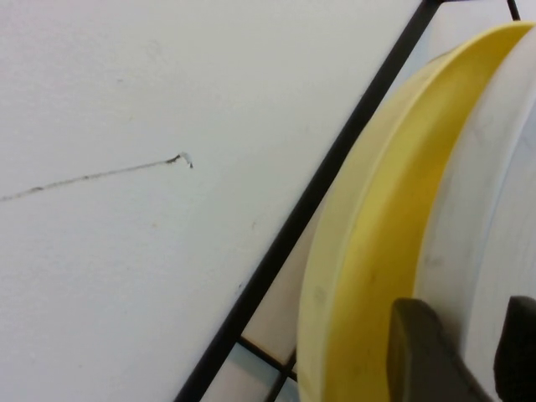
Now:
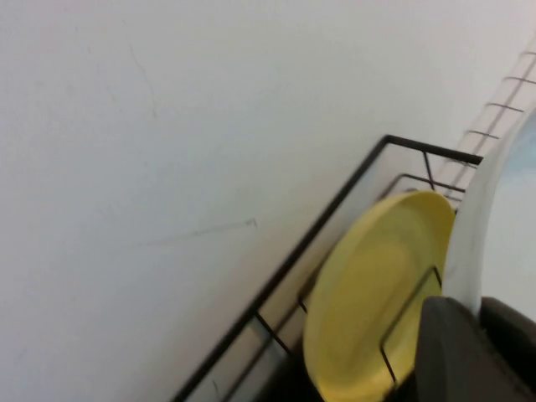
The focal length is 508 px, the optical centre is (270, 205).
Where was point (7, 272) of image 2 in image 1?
out of view
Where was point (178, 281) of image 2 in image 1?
[42, 280]
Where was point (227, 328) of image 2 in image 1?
[188, 355]
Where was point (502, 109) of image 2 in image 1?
out of view
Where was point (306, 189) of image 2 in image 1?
[299, 91]
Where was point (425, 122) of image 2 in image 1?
out of view
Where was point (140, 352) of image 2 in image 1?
out of view
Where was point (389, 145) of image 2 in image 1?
[444, 13]
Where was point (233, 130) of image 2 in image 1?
out of view
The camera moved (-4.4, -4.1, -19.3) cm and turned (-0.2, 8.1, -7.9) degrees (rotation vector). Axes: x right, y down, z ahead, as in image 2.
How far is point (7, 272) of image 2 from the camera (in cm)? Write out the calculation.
Match in image 1: out of view, so can't triangulate
Depth by eye ≈ 27.2 cm
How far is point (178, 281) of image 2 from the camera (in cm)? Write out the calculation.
Match in image 1: (42, 280)
Lens distortion: small
With the camera's turn undone = (42, 280) rotated by (0.2, -8.1, 7.9) degrees = (-59, 244)
Disparity in x = -59 - 178 = -237 px
Pixels from centre = -59 - 270 = -329 px
Depth = (focal length · move right - pixels from centre · move ahead) / disparity = (508 · (-4.4) - (-329) · (-19.3)) / (-237) = (-2235.2 - 6349.7) / (-237) = -8584.9 / (-237) = 36.2 cm
